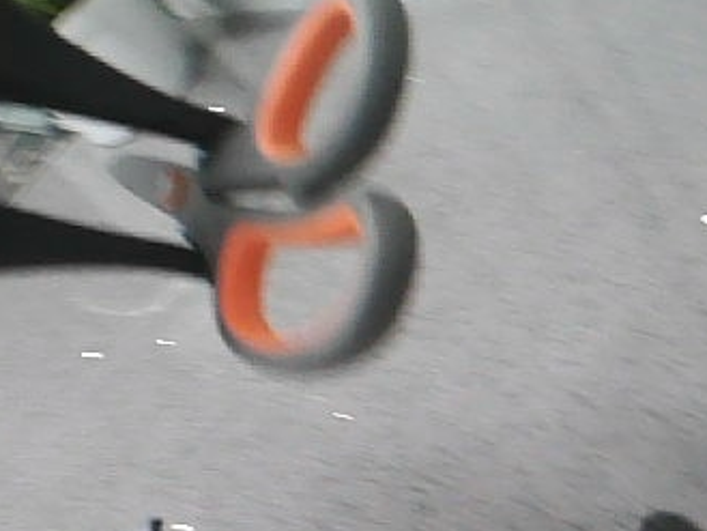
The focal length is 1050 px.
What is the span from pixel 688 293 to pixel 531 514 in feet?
0.42

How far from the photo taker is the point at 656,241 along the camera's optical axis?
0.53 metres

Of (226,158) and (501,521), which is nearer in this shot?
(226,158)

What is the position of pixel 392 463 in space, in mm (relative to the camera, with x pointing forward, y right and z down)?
(527, 20, 100)

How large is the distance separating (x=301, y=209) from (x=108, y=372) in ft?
1.94

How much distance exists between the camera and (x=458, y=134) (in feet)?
2.37

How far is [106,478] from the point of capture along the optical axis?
684 mm

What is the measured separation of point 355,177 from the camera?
22.0 centimetres

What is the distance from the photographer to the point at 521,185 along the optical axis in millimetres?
635

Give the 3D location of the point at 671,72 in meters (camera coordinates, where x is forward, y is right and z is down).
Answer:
(0.623, 0.188, -0.114)

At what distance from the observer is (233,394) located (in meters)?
0.66

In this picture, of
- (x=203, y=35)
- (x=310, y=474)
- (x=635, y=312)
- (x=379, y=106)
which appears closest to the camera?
(x=379, y=106)

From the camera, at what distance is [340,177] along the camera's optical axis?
219 millimetres

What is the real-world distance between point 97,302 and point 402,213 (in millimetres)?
725

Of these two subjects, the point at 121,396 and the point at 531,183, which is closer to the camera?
the point at 531,183

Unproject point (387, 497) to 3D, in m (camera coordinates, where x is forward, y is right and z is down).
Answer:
(0.512, 0.017, 0.114)

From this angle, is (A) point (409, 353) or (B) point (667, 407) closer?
(B) point (667, 407)

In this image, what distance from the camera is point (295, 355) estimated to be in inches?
8.70

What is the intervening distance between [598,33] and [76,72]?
0.52 metres

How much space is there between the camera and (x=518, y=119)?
0.69 metres

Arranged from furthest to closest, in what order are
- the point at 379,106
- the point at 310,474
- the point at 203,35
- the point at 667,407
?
the point at 203,35, the point at 310,474, the point at 667,407, the point at 379,106

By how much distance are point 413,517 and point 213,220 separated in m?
0.27

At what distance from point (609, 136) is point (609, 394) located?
0.20 metres
